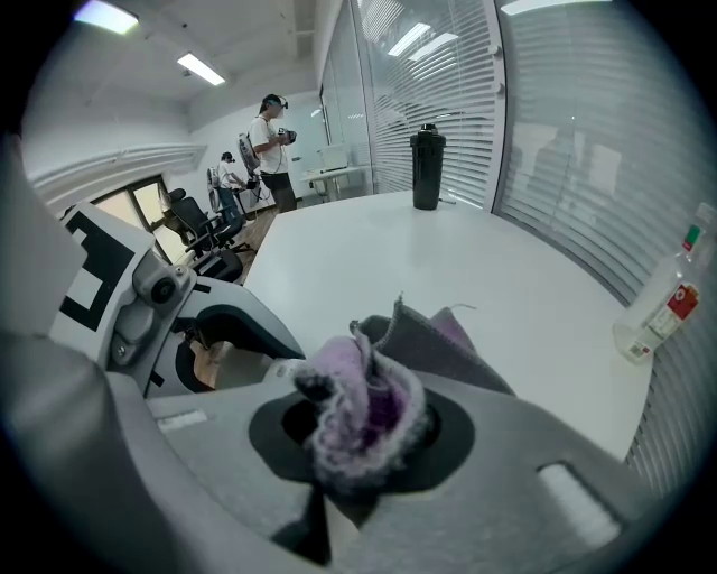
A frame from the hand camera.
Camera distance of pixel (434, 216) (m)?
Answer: Approx. 0.373 m
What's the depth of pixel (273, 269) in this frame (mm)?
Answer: Approx. 273 mm
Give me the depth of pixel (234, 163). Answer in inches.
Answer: Approx. 87.6 in
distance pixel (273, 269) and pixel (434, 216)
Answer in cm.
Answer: Approx. 36.6 cm
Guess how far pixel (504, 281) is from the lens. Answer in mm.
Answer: Approx. 194 mm
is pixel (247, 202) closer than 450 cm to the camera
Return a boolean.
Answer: True
